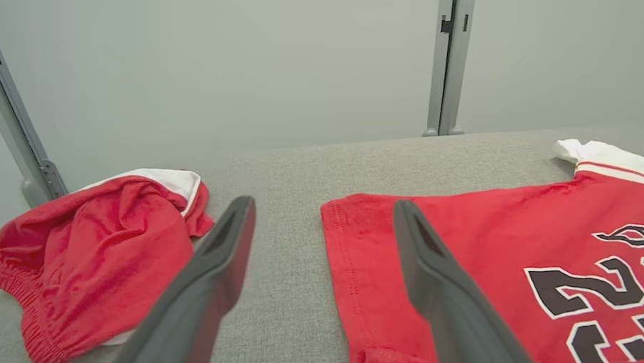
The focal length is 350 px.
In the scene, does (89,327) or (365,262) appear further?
(365,262)

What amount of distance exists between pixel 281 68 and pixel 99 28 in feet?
1.300

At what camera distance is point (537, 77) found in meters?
0.842

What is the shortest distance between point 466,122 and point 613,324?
73.2cm

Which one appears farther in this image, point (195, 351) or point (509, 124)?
point (509, 124)

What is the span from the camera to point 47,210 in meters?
0.299

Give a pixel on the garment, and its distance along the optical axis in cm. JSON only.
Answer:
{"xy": [497, 267], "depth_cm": 26.5}

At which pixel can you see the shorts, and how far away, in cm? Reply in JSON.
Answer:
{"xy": [94, 260], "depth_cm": 24.6}

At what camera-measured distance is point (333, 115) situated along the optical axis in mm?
863

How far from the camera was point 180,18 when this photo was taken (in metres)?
0.733

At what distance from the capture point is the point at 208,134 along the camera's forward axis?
2.813 feet

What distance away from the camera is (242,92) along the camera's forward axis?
0.818 m

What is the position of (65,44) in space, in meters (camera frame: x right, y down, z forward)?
(-0.558, -0.299, 0.732)

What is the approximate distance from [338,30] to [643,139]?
1.882 ft

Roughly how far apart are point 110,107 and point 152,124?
0.328 feet

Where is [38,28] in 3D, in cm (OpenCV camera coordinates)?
(-60.6, -32.7, 71.1)

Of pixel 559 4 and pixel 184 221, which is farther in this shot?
pixel 559 4

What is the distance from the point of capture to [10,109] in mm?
765

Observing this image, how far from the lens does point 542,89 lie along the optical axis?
2.815 ft
